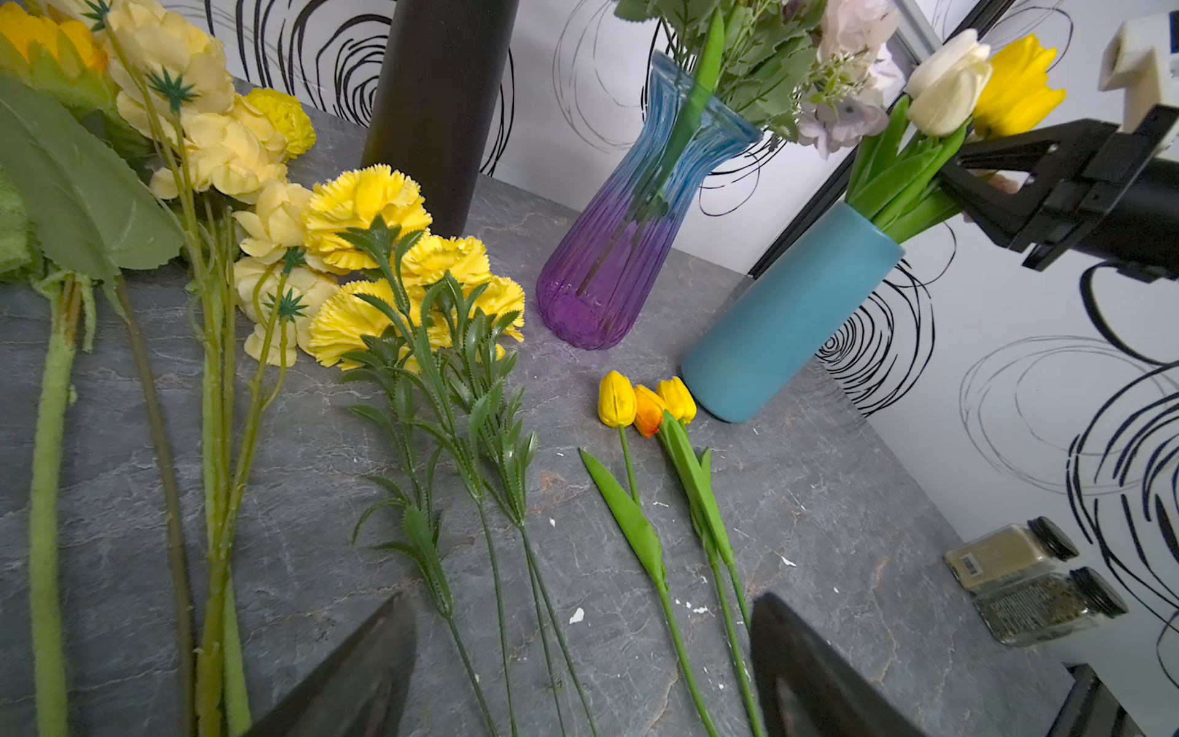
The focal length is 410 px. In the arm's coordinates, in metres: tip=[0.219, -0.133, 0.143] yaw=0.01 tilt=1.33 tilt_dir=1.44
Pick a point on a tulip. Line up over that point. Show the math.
Tulip: at (673, 392)
Where the gripper would land: (422, 722)
Error right in the image ≈ 0.161 m
Error up in the image ≈ 0.240 m
Image right, in the arm's axes = (cos(yaw), sin(yaw)) = (cos(0.01), sin(0.01)) = (1.000, 0.010)
Image up, in the arm's axes = (-sin(yaw), cos(yaw)) = (-0.010, 1.000)
Move = error right * image right + error up * image up = 0.161 * (1.000, 0.010) + 0.240 * (-0.010, 1.000) = (0.159, 0.242) m
Target = tip + move = (0.219, -0.133) + (0.159, 0.242) = (0.378, 0.109) m
Length of the move = sqrt(0.159^2 + 0.242^2) = 0.290 m
Already lined up (within 0.02 m)? 0.290 >= 0.02, so no
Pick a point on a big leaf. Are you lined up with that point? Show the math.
Big leaf: at (104, 228)
Where the gripper would land: (422, 722)
Error right in the image ≈ -0.212 m
Error up in the image ≈ 0.160 m
Image right, in the arm's axes = (cos(yaw), sin(yaw)) = (cos(0.01), sin(0.01)) = (1.000, 0.010)
Image up, in the arm's axes = (-sin(yaw), cos(yaw)) = (-0.010, 1.000)
Move = error right * image right + error up * image up = -0.212 * (1.000, 0.010) + 0.160 * (-0.010, 1.000) = (-0.214, 0.158) m
Target = tip + move = (0.219, -0.133) + (-0.214, 0.158) = (0.005, 0.025) m
Length of the move = sqrt((-0.214)^2 + 0.158^2) = 0.266 m
Lined up (within 0.02 m)? 0.266 >= 0.02, so no
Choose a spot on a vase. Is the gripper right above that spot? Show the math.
Vase: at (599, 272)
Where the gripper would land: (422, 722)
Error right in the image ≈ 0.054 m
Error up in the image ≈ 0.290 m
Image right, in the arm's axes = (cos(yaw), sin(yaw)) = (cos(0.01), sin(0.01)) = (1.000, 0.010)
Image up, in the arm's axes = (-sin(yaw), cos(yaw)) = (-0.010, 1.000)
Move = error right * image right + error up * image up = 0.054 * (1.000, 0.010) + 0.290 * (-0.010, 1.000) = (0.051, 0.291) m
Target = tip + move = (0.219, -0.133) + (0.051, 0.291) = (0.270, 0.158) m
Length of the move = sqrt(0.051^2 + 0.291^2) = 0.295 m
Lined up (within 0.02 m)? 0.295 >= 0.02, so no
